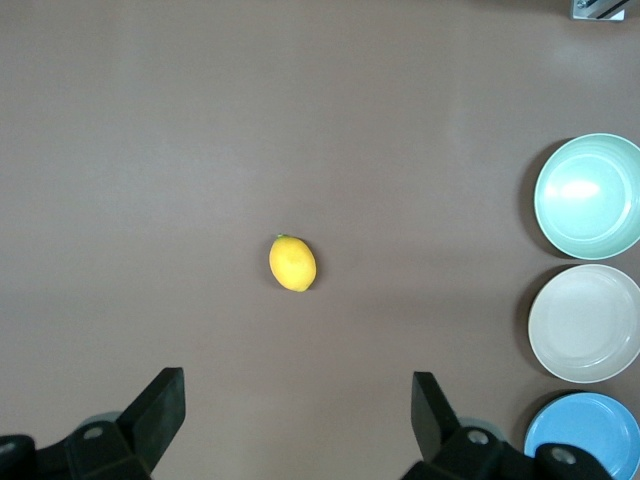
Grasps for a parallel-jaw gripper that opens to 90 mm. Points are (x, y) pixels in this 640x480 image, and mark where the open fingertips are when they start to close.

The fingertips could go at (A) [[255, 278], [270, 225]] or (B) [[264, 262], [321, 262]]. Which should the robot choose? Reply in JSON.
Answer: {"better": "B", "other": "misses"}

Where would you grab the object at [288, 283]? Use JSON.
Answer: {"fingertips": [[266, 251], [319, 274]]}

